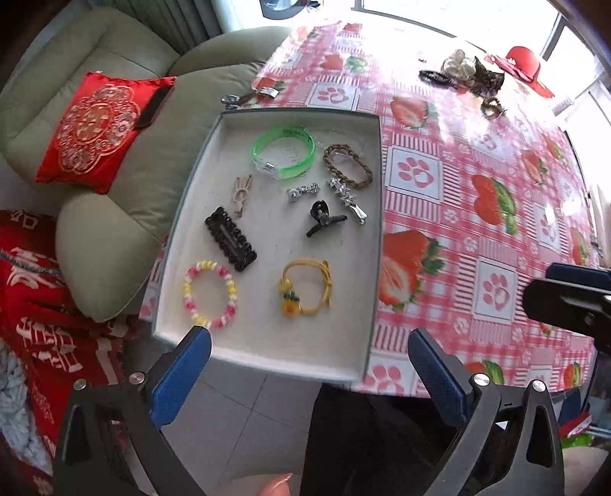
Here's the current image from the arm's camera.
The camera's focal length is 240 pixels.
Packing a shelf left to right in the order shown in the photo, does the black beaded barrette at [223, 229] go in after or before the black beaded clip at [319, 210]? Before
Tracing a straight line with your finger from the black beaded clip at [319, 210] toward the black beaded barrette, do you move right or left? Left
